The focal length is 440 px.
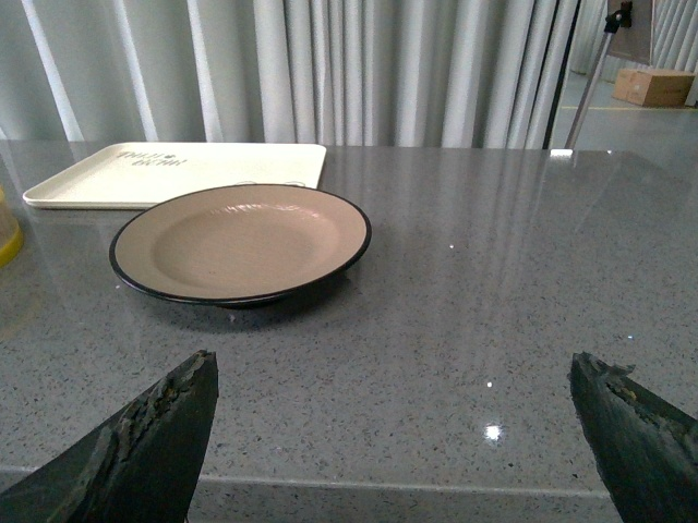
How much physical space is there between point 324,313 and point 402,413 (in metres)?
0.12

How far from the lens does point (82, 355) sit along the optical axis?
0.32 meters

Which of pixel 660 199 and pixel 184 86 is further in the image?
pixel 184 86

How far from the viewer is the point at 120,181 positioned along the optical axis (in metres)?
0.63

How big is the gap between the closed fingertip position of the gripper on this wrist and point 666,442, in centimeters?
5.4

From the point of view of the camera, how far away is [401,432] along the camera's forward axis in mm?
260

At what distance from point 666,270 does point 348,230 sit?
31.6 centimetres

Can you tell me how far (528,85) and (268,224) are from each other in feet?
1.81

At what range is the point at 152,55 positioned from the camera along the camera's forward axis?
74.2cm

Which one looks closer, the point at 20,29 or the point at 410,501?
the point at 410,501

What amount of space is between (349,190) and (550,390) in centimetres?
39.3

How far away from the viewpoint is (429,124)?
806mm

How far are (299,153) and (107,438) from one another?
0.71 meters

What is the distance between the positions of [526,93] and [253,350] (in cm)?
67.4

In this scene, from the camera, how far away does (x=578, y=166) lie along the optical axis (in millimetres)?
699

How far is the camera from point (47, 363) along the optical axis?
309 millimetres

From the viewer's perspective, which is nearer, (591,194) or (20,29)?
(591,194)

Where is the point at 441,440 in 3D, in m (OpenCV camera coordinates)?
(0.054, 0.103, 0.255)

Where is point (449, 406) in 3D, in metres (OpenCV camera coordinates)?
(0.064, 0.090, 0.277)

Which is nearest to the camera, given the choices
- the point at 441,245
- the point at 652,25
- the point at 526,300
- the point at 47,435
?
the point at 47,435

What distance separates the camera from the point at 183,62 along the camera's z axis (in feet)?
2.54

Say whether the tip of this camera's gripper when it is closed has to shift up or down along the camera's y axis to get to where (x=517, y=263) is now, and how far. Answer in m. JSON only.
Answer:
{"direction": "up", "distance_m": 0.026}

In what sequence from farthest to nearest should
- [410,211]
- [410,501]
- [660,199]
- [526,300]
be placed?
[660,199], [410,211], [526,300], [410,501]

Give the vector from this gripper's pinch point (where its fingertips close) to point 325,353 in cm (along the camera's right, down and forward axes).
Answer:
(-2.5, 4.1, 21.9)

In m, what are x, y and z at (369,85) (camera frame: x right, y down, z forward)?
(0.034, -0.313, 0.746)

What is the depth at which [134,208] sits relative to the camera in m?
0.54

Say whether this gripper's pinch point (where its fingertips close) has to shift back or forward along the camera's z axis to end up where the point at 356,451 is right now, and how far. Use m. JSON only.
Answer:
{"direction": "forward", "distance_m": 0.148}
